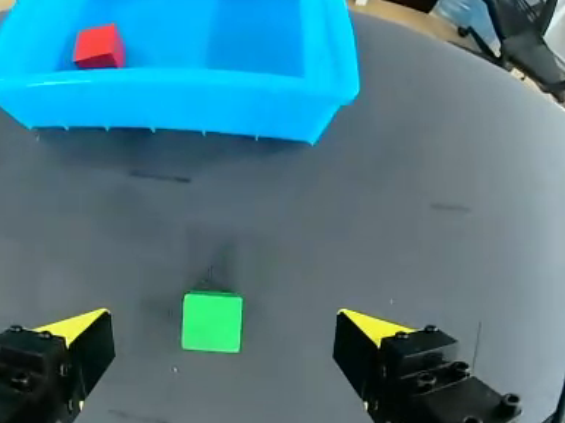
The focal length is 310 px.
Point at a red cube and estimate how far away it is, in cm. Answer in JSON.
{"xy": [97, 44], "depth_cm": 17.7}
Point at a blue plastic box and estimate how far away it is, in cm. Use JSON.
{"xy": [160, 104], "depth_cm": 16.0}
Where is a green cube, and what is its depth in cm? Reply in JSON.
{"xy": [212, 321], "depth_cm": 14.6}
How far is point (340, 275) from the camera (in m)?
0.18
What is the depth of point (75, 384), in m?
0.07
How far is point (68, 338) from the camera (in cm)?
7.0
